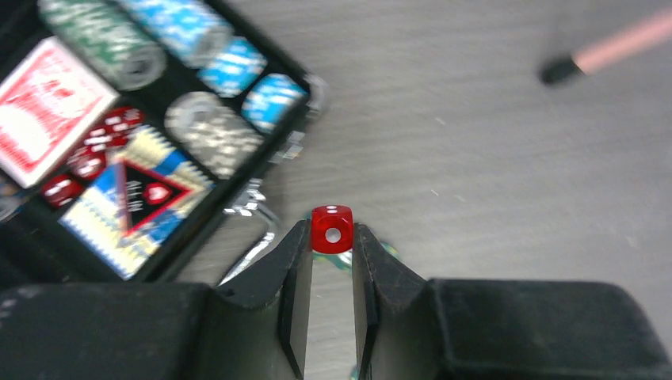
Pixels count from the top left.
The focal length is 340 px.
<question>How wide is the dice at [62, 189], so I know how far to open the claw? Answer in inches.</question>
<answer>Around 0.9 inches, I'd say.</answer>
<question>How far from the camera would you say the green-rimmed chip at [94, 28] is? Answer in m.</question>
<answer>0.227 metres, roughly.</answer>
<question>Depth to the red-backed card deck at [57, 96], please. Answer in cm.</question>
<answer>24.6 centimetres from the camera.</answer>
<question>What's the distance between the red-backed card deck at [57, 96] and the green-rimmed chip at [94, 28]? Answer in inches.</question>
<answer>I'd say 2.4 inches.</answer>
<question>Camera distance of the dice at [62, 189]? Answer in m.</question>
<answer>Maybe 0.244 metres.</answer>
